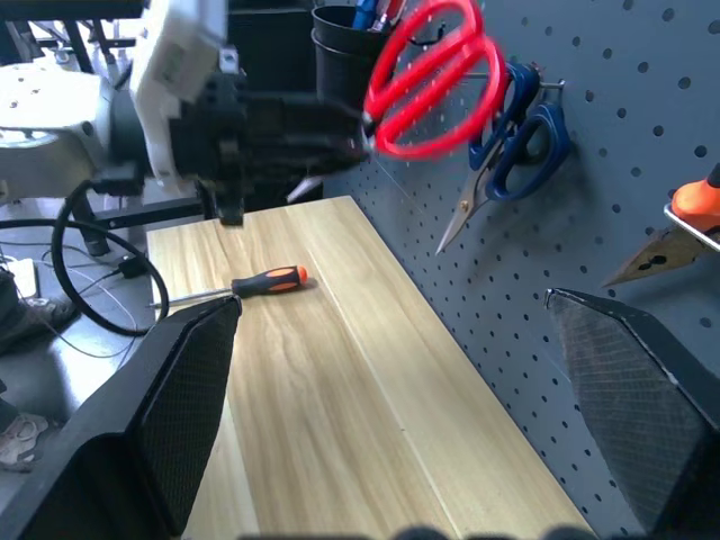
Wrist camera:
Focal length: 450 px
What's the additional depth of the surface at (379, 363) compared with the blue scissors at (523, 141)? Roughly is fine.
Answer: Approximately 6 in.
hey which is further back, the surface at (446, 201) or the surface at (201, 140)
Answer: I think the surface at (446, 201).
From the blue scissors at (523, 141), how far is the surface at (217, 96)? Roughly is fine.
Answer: About 7 in, straight-line.
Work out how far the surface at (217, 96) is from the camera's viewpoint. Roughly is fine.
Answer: It's roughly 9 in from the lens.
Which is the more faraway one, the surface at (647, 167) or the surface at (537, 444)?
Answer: The surface at (537, 444) is deeper.
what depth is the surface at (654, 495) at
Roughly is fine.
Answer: 3 in, roughly.
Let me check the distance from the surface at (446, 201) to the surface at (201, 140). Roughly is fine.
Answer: Somewhere around 10 in.
